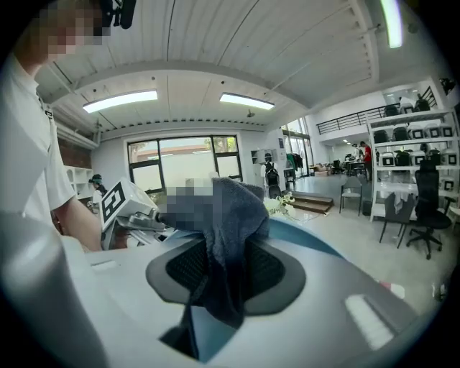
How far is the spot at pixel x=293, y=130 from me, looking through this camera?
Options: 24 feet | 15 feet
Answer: 15 feet
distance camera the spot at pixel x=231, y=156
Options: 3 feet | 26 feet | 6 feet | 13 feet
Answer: 13 feet
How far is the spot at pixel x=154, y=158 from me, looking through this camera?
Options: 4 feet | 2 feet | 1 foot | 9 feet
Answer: 9 feet
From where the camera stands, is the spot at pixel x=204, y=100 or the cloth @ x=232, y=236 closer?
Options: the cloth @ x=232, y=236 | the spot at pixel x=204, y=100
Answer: the cloth @ x=232, y=236
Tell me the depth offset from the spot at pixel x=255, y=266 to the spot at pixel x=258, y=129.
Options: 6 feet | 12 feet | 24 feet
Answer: 12 feet
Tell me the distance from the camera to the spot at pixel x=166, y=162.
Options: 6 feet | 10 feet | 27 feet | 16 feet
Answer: 10 feet
